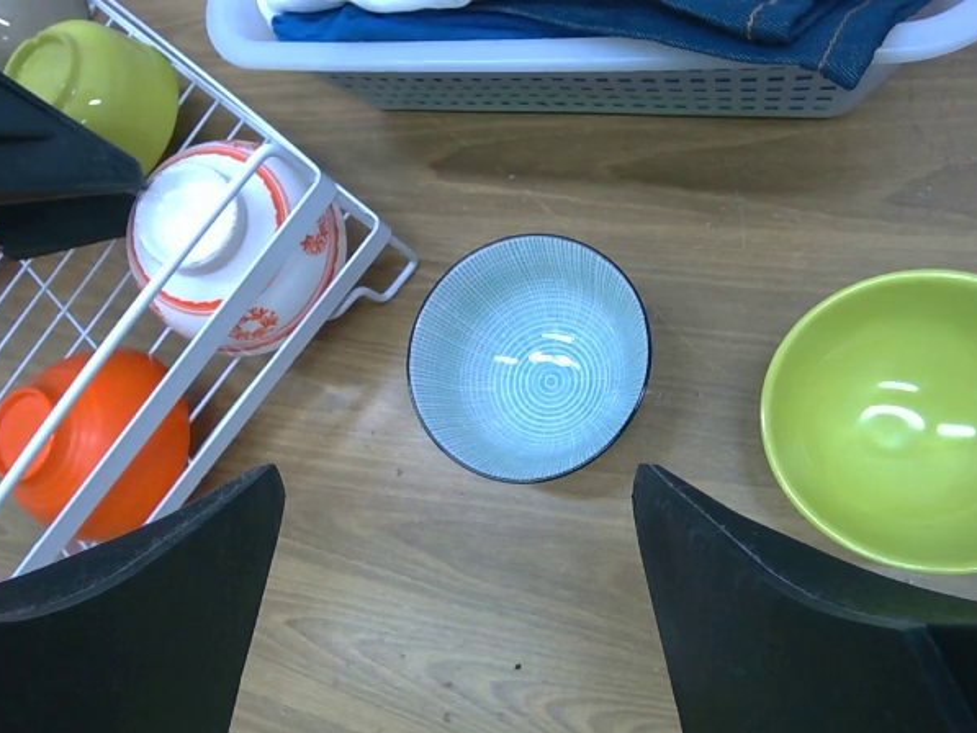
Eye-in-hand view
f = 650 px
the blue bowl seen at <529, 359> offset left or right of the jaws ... 0.032 m to the right
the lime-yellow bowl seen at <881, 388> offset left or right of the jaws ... 0.175 m to the right
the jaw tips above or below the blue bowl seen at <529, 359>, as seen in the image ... below
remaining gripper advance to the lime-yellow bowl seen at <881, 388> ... 0.092 m
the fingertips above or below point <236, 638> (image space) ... above
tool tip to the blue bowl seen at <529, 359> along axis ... 0.141 m
